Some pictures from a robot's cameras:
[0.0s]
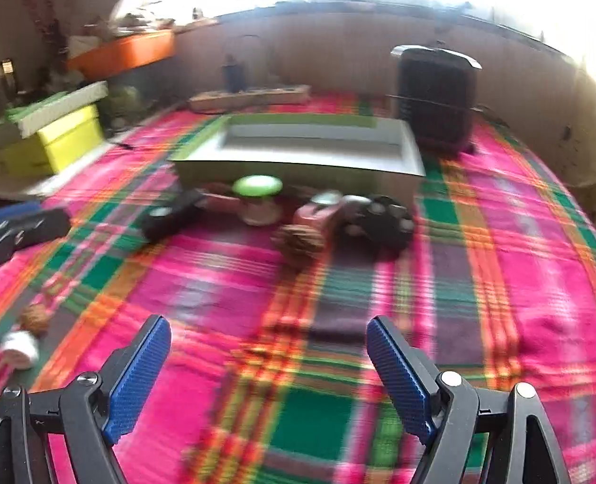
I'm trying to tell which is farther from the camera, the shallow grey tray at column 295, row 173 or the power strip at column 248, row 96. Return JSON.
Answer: {"value": "power strip"}
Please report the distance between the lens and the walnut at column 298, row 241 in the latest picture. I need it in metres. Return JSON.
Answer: {"value_m": 0.189}
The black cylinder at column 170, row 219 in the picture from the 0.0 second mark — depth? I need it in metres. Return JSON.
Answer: {"value_m": 0.226}
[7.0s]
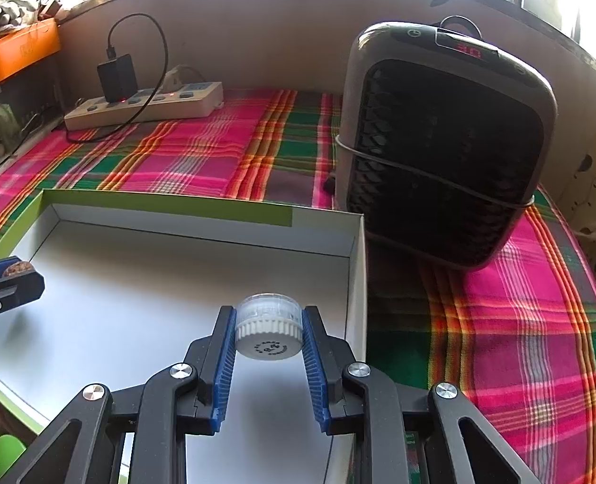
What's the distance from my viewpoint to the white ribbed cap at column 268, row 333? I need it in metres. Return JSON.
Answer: {"value_m": 0.098}
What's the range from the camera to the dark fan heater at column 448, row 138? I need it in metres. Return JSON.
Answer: {"value_m": 0.118}
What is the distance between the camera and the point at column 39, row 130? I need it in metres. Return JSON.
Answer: {"value_m": 0.351}
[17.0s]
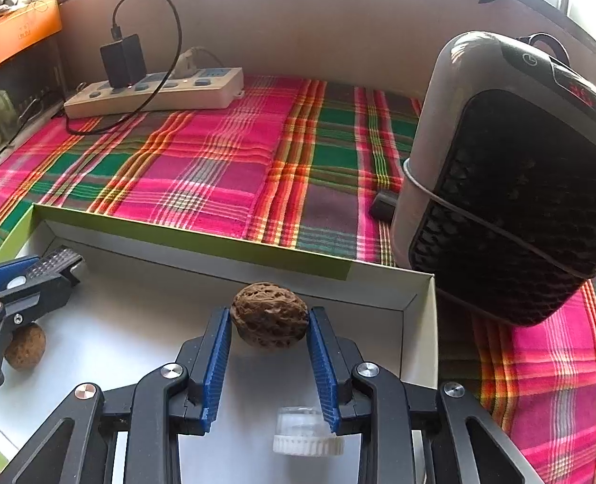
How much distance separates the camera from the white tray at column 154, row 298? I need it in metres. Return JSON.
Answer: {"value_m": 0.139}
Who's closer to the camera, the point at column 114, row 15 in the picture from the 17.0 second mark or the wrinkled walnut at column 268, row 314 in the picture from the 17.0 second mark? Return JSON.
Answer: {"value": "wrinkled walnut at column 268, row 314 in the picture from the 17.0 second mark"}
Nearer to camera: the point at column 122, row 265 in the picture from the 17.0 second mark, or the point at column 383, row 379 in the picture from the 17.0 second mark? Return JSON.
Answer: {"value": "point at column 383, row 379 in the picture from the 17.0 second mark"}
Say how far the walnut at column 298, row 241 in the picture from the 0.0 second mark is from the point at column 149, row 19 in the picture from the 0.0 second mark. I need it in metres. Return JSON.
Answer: {"value_m": 0.642}
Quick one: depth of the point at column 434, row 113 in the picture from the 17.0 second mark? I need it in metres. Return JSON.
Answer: {"value_m": 0.099}
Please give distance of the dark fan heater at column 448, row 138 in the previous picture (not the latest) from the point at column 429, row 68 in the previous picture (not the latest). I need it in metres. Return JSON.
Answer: {"value_m": 0.033}
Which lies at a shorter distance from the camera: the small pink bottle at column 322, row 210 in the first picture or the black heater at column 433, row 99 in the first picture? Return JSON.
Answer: {"value": "small pink bottle"}
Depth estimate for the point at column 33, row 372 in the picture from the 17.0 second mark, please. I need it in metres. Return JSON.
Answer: {"value_m": 0.100}
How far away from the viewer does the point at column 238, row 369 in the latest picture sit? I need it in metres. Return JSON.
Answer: {"value_m": 0.121}
